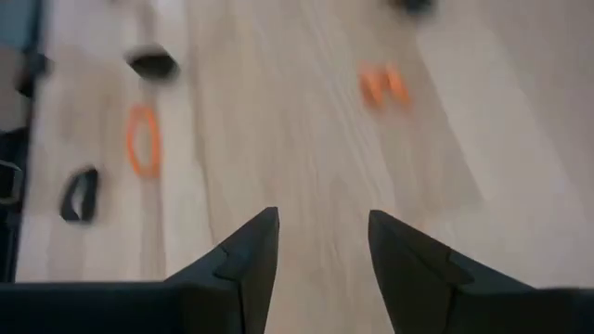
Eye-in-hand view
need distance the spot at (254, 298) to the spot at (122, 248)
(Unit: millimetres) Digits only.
244
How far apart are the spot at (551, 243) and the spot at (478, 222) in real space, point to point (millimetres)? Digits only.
36
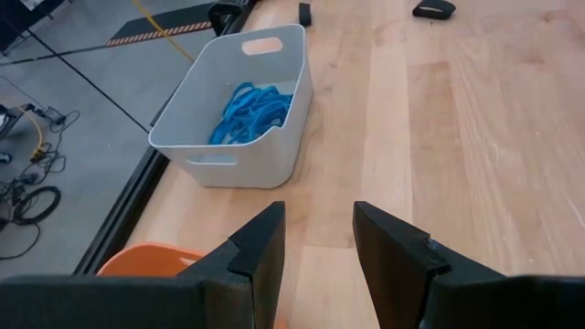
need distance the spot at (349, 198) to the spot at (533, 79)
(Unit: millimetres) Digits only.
238
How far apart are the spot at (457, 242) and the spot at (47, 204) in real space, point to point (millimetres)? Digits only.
2266
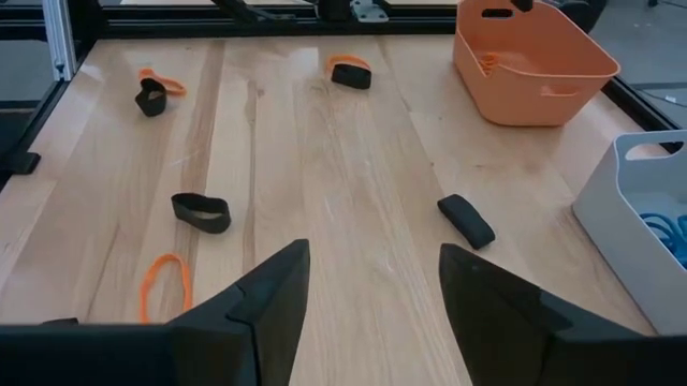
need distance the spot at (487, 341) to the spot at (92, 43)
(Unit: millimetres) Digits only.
632
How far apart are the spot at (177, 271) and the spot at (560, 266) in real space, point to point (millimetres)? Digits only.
326
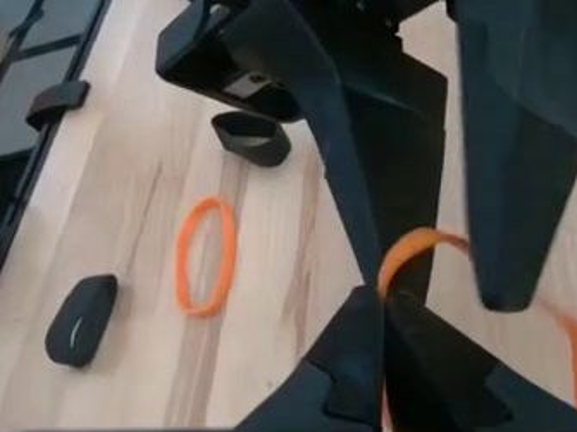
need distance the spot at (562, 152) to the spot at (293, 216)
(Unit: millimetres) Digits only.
219
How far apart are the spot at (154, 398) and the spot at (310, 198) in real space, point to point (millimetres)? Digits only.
133
